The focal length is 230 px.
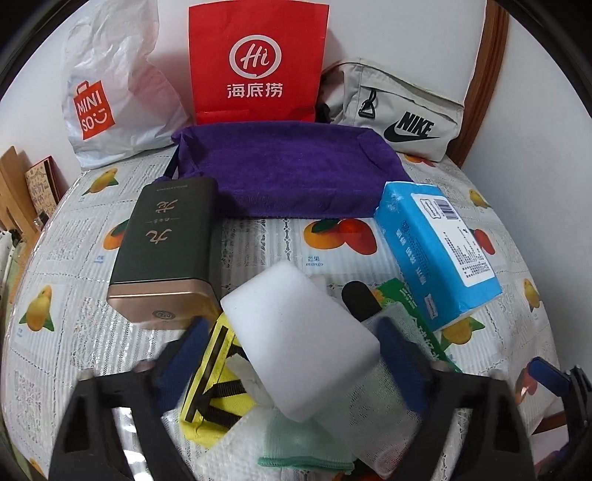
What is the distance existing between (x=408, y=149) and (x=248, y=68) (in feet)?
1.161

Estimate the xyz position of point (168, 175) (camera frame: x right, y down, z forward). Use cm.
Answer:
(-15.6, -10.3, 24.3)

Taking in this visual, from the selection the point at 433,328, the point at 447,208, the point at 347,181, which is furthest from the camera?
the point at 347,181

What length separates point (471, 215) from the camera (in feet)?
1.041

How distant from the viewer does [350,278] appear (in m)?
0.216

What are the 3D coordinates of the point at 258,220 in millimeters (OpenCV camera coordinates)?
(-37, -40, 246)

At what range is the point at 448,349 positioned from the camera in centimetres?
17.4

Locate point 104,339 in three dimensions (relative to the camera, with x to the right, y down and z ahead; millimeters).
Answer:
(-172, 76, 145)

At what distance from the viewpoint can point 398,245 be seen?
224 mm

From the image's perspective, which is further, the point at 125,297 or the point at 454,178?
the point at 454,178

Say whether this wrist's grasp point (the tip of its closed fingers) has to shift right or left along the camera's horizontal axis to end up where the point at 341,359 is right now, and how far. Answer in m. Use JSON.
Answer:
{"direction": "right", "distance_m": 0.020}

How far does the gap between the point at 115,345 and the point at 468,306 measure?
0.998 ft

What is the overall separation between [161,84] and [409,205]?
0.418m

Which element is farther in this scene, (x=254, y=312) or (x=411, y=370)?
(x=254, y=312)

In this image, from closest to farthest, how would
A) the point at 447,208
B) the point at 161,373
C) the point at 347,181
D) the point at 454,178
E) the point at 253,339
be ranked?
the point at 161,373 < the point at 253,339 < the point at 447,208 < the point at 347,181 < the point at 454,178

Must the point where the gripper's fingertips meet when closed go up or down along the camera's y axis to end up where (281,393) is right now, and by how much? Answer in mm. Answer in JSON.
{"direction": "down", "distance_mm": 20}

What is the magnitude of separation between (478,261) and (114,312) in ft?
1.172

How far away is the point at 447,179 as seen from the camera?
388 mm

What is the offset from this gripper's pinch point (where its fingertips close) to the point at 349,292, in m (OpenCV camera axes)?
(0.040, -0.010, 0.022)

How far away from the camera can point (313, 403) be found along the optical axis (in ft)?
0.255

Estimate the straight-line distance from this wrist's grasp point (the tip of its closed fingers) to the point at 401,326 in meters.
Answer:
0.072

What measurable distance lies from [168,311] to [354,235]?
7.93 inches

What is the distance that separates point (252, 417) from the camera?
0.108 metres

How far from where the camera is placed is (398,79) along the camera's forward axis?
305 millimetres

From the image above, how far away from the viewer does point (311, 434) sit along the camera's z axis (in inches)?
4.03

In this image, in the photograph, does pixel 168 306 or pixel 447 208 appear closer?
pixel 168 306

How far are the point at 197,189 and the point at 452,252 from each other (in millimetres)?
236
